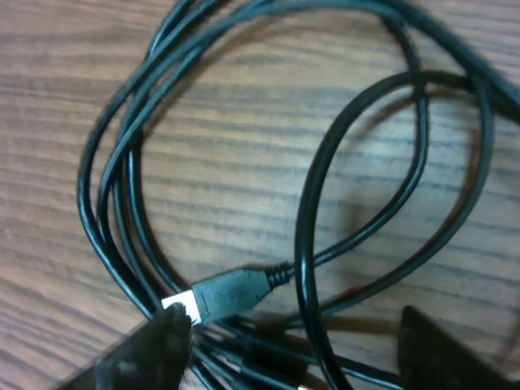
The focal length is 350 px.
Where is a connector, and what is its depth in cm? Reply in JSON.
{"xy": [224, 296], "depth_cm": 13.5}
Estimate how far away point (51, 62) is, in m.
0.169
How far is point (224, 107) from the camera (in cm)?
15.1
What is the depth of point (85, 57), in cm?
16.6
